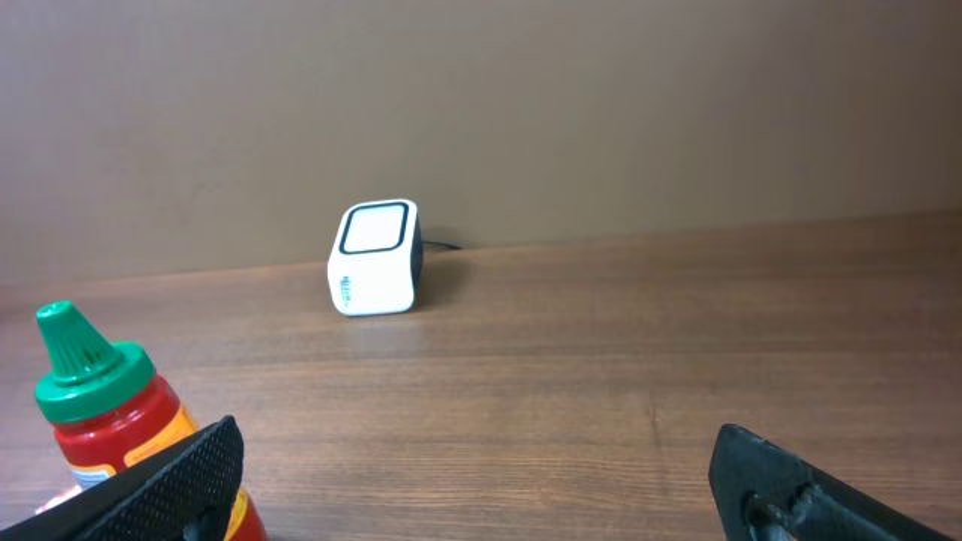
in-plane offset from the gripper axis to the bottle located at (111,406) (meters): left: 0.144 / down: 0.057
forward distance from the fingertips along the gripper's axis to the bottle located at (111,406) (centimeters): 7.8
